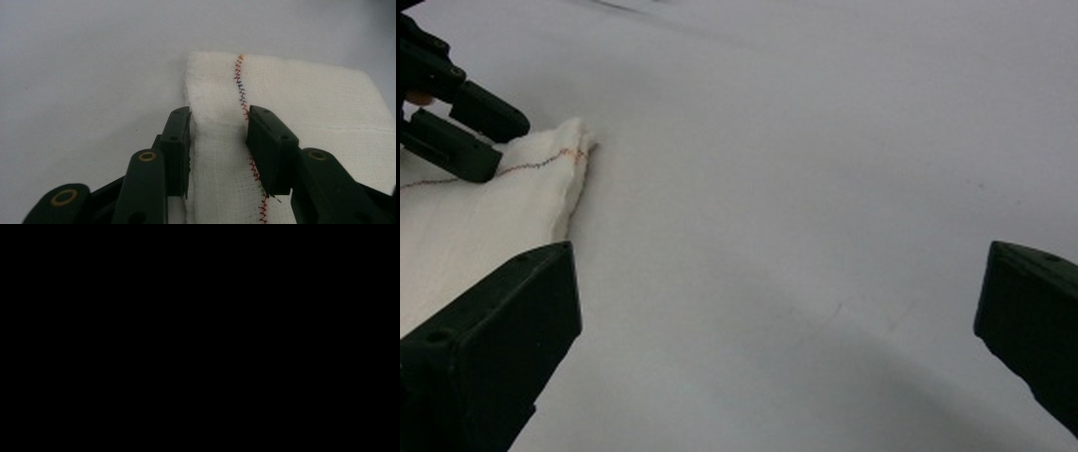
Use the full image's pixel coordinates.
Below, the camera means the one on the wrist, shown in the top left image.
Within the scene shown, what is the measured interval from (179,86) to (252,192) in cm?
7.3

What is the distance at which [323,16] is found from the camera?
186 millimetres

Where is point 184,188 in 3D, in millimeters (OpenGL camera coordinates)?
(-5, -28, -74)

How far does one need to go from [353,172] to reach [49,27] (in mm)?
187

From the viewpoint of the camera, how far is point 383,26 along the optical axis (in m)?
0.199

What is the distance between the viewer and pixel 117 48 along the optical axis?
12.7 cm

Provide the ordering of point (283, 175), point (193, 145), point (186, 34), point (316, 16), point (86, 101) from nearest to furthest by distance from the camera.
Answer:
point (283, 175), point (193, 145), point (86, 101), point (186, 34), point (316, 16)

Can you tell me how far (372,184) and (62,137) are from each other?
0.154 m

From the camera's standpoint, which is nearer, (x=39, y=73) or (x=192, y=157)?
(x=192, y=157)

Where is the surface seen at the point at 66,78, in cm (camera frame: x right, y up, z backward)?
(-7.4, 1.9, -11.3)

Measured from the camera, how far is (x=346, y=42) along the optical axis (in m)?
0.178

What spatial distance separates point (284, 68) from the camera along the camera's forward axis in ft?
0.378

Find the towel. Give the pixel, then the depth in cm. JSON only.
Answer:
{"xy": [300, 116], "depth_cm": 10.4}

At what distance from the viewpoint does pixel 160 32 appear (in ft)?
0.456

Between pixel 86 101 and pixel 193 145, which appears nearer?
pixel 193 145

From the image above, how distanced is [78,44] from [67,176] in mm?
78

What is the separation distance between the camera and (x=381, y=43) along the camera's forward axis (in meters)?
0.187

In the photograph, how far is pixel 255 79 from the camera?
10.7cm
